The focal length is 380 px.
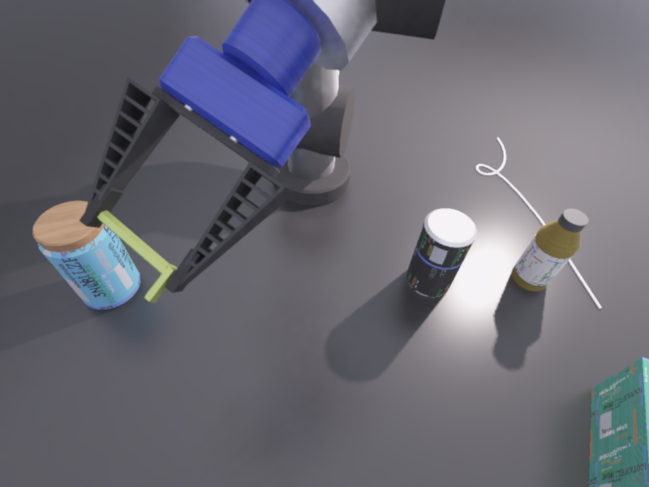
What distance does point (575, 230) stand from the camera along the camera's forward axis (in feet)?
1.577

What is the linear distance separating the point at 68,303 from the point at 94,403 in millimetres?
159

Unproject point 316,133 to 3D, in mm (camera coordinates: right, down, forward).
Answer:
(-12, -165, 568)

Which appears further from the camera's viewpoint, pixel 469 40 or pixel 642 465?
pixel 469 40

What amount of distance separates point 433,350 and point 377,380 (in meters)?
0.088

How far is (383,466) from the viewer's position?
0.411 m

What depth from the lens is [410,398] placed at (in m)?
0.459

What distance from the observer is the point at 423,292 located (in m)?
0.544

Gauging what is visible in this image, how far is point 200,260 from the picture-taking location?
229mm

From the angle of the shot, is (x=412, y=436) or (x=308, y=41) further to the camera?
(x=412, y=436)

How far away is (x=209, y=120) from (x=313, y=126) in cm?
36.0

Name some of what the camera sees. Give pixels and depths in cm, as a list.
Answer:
- hex key (143, 252): 23.0 cm
- can (440, 252): 47.5 cm
- jar (87, 256): 44.0 cm

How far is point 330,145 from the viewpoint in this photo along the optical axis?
57.9cm

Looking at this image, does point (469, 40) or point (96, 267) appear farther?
point (469, 40)

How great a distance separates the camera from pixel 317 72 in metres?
0.493

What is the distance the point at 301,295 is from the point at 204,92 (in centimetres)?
36.8

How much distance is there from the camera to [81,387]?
1.487 ft

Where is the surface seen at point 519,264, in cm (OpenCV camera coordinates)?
(29.0, 3.1, 56.3)
